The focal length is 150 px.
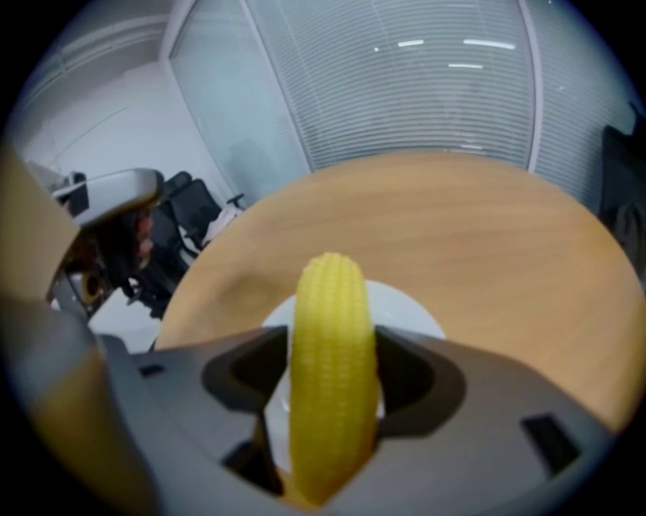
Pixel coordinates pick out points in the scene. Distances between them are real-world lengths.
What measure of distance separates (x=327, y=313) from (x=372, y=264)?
9.2cm

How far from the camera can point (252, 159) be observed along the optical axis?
0.99 metres

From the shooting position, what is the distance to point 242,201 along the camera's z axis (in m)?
1.49

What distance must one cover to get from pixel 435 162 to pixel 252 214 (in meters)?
0.56

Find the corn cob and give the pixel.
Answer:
[330,293]

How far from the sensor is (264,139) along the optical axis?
81.1 centimetres

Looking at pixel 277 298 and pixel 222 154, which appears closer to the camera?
pixel 277 298

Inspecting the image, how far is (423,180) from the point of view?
27.3cm

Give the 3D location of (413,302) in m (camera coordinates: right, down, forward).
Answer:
(0.066, 0.036, 0.102)

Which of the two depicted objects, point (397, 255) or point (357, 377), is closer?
point (357, 377)

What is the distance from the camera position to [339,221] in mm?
238

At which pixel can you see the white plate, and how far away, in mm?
[416, 311], 96 mm

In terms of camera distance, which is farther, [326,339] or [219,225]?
[219,225]

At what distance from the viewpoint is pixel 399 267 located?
0.14 meters

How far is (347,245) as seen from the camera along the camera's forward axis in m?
0.19

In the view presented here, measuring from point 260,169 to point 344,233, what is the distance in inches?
45.84

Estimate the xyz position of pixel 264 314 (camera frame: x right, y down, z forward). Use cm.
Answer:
(-6.2, 6.2, 14.4)

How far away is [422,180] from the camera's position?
275 mm

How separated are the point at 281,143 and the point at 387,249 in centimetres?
98.2
